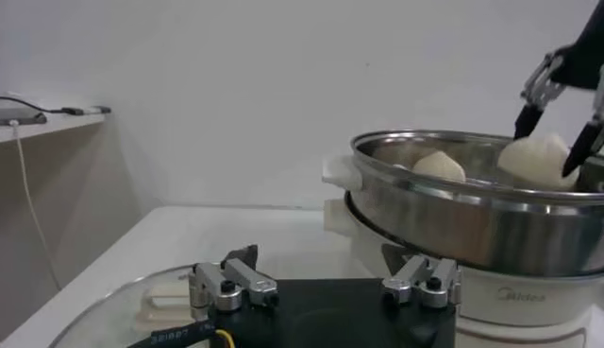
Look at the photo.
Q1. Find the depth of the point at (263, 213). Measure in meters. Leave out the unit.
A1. 0.699

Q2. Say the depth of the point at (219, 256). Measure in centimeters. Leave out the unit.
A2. 52.8

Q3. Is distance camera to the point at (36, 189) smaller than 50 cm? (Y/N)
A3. N

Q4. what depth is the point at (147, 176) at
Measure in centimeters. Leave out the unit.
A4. 70.1

